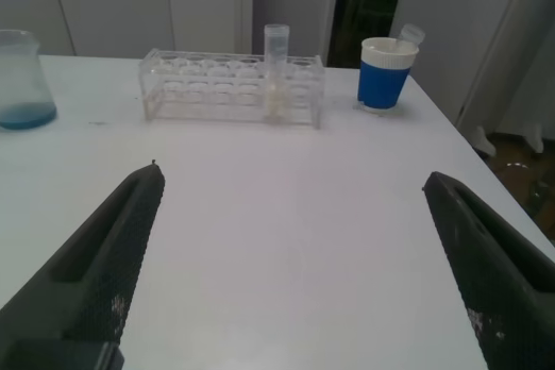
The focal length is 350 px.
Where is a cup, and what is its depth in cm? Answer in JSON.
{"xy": [389, 53], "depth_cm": 45.4}
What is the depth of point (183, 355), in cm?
22.5
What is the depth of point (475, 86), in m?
1.45
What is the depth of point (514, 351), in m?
0.07
